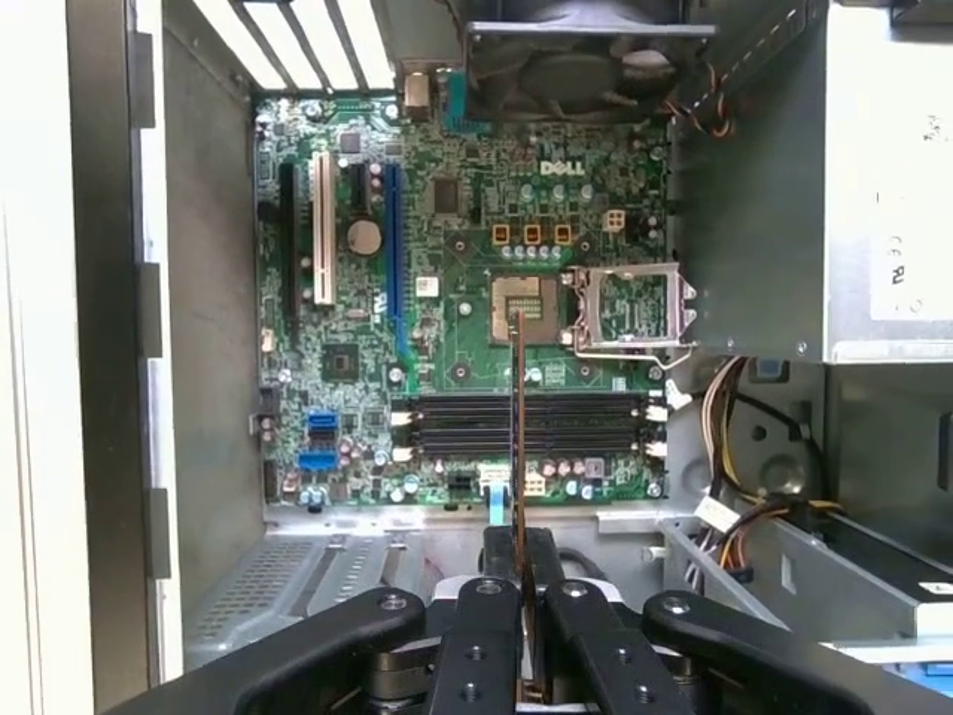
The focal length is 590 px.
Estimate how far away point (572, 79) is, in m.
0.25
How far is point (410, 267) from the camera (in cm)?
35.3
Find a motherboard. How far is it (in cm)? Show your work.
Location: (419, 224)
Opposite edges: (461, 91), (461, 507)
Size in pixels = 507 - 91 = 416 px
True size ≈ 24.0 cm
Distance from the camera = focal length × true size / size in pixels = 590 × 24.0 / 416 = 34.0 cm
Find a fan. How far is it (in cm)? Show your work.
Location: (547, 60)
Opposite edges: (466, 61), (697, 61)
Size in pixels = 697 - 466 = 231 px
True size ≈ 9.2 cm
Distance from the camera = focal length × true size / size in pixels = 590 × 9.2 / 231 = 23.5 cm
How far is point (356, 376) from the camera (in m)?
0.35
